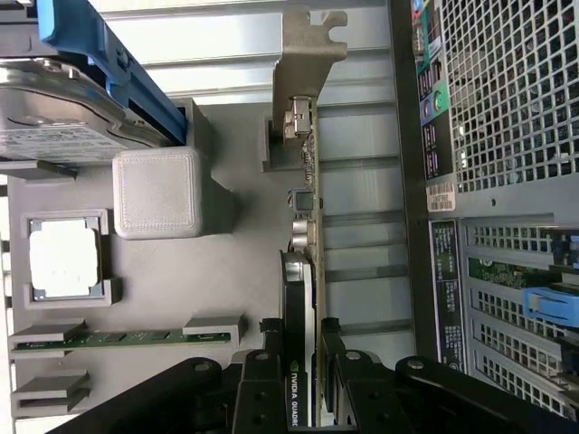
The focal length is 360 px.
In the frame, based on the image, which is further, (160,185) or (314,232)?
(314,232)

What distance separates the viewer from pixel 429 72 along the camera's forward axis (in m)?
0.222

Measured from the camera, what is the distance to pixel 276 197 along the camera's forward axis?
25.1 cm

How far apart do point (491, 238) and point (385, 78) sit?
0.133 m

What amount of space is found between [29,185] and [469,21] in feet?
0.948

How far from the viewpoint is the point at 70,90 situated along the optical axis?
115 mm

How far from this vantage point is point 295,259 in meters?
0.152

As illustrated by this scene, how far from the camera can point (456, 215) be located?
204 mm

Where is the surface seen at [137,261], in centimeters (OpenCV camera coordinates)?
(-10.6, 2.8, 24.8)

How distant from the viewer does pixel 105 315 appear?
0.807 feet

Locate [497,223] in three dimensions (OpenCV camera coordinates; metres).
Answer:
(0.116, 0.001, 0.196)

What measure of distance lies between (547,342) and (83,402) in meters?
0.280

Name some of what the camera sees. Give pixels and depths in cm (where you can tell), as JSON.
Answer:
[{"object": "green memory stick", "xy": [117, 340], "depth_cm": 22.6}, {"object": "processor", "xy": [62, 259], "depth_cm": 23.1}, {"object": "silver bracket", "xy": [302, 55]}, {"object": "hard drive", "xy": [62, 117], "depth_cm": 13.8}]

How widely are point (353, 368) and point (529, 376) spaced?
135 mm

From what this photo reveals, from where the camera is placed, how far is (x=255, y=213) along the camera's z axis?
251 mm

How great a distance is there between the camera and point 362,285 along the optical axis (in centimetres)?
25.6

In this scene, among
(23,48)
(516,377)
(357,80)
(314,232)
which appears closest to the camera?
(23,48)

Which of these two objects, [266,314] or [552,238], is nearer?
[552,238]
